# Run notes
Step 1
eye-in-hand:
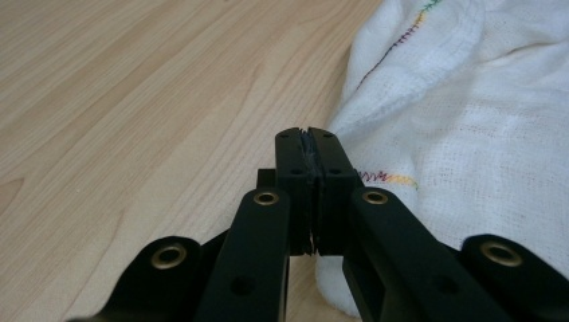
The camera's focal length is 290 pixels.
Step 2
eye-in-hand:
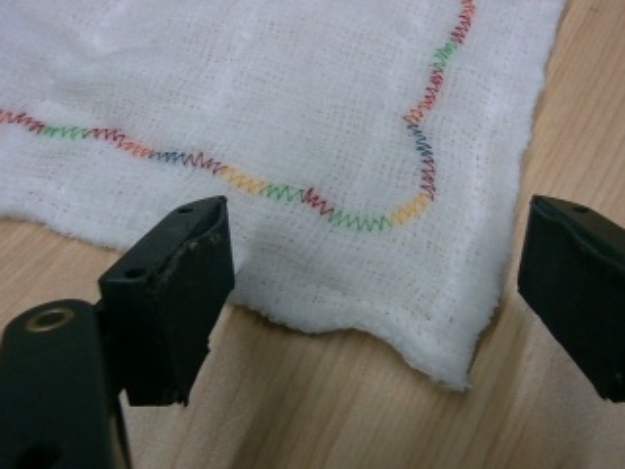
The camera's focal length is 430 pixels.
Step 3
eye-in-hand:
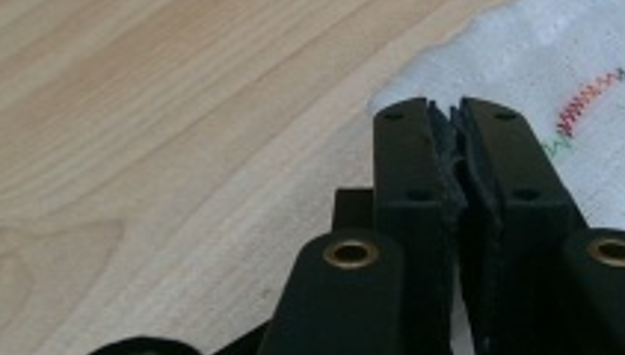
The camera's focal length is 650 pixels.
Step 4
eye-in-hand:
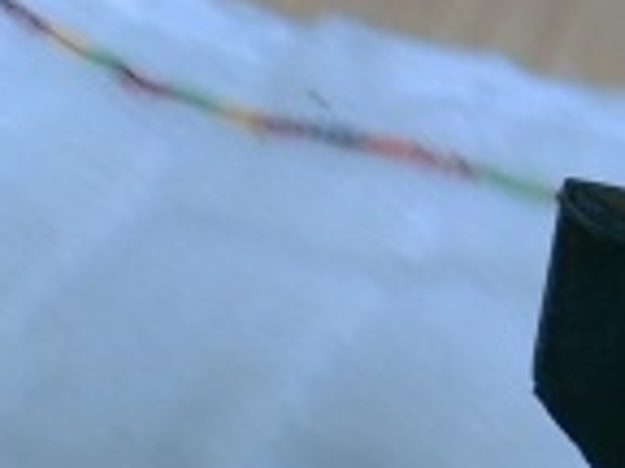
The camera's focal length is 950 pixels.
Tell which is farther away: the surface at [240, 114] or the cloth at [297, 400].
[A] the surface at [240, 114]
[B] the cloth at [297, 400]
[A] the surface at [240, 114]
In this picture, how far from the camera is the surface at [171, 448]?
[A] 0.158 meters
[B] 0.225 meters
[A] 0.158 meters
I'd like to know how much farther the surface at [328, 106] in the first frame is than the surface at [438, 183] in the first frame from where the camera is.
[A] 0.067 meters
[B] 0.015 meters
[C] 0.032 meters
[C] 0.032 meters
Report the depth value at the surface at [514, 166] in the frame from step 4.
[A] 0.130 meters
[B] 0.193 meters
[B] 0.193 meters
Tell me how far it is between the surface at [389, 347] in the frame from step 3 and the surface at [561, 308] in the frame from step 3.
0.024 meters
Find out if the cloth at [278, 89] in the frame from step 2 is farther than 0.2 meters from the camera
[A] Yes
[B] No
[B] No
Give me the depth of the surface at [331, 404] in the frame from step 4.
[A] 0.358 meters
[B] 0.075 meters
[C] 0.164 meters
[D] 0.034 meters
[C] 0.164 meters
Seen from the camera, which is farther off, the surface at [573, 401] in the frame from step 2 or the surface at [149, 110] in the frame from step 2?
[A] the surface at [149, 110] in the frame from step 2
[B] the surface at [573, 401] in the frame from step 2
[A] the surface at [149, 110] in the frame from step 2
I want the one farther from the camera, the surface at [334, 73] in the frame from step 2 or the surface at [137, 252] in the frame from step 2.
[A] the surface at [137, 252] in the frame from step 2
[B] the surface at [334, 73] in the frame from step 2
[B] the surface at [334, 73] in the frame from step 2
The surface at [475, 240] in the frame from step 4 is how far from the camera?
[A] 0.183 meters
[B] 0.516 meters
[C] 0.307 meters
[A] 0.183 meters
